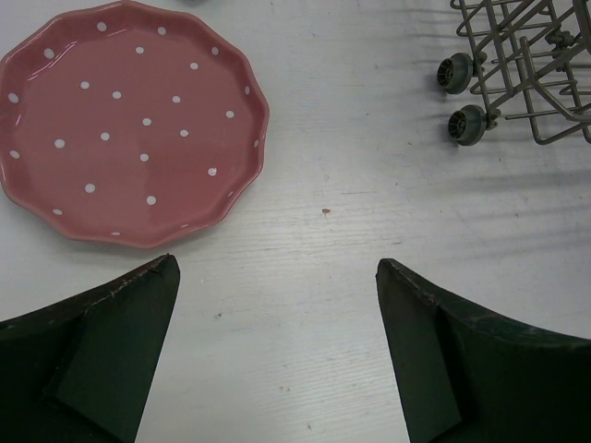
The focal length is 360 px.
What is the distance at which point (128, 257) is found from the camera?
26.4 cm

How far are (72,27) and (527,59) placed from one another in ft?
1.107

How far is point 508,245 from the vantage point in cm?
33.0

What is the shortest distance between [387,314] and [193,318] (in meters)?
0.171

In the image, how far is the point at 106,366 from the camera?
0.309 ft

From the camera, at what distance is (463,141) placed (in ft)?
1.083

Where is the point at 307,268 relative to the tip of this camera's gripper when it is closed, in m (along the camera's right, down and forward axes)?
(0.020, 0.017, 0.138)

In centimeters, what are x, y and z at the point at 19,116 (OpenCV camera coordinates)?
(-19.3, -7.8, 25.8)

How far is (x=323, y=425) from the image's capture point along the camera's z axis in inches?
10.46

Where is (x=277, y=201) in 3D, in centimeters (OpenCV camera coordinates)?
(-0.9, -1.9, 29.5)

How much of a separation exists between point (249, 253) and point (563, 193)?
31.6 cm

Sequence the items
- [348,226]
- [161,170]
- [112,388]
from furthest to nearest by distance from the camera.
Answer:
[348,226]
[161,170]
[112,388]

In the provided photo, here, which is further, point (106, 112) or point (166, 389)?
point (106, 112)

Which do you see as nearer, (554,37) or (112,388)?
(112,388)

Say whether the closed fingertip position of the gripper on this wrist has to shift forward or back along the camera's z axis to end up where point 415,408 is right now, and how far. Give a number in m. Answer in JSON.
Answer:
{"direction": "back", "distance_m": 0.046}

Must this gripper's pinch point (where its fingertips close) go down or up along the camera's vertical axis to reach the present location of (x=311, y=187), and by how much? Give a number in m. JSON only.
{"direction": "up", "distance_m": 0.048}

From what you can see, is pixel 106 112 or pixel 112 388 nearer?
pixel 112 388

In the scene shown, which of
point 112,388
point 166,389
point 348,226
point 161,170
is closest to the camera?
point 112,388

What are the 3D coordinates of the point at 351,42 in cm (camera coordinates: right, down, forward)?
(6.0, -17.3, 34.3)

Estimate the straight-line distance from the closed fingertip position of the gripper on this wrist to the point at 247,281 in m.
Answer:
0.133

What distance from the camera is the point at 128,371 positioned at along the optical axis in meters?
0.106

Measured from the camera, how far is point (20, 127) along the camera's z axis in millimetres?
257

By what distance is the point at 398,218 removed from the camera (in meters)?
0.313

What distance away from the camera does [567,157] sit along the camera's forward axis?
36.6cm

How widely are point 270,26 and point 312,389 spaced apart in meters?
0.312

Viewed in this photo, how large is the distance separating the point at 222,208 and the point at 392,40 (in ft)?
0.798

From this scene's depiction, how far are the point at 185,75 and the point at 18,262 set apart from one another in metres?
0.185
